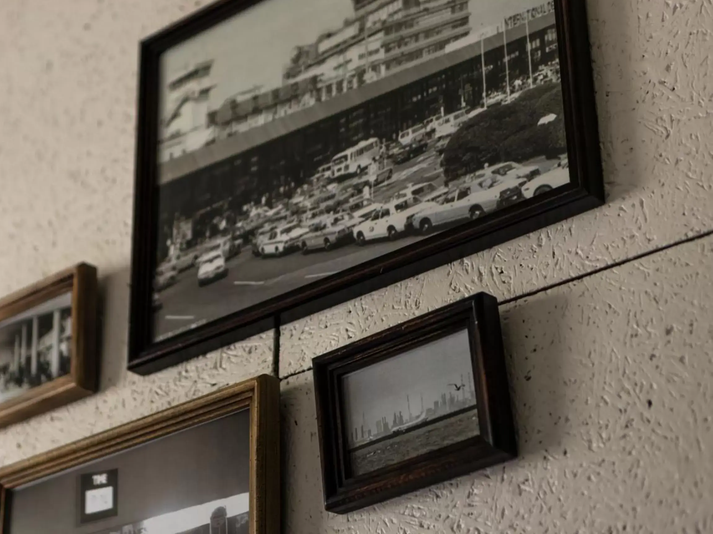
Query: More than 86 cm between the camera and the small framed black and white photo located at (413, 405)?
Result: yes
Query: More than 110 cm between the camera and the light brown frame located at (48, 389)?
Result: yes
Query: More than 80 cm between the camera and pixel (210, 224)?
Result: yes
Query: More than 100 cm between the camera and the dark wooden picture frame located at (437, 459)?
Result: yes
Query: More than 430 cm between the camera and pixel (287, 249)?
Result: no
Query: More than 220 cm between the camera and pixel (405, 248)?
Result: no
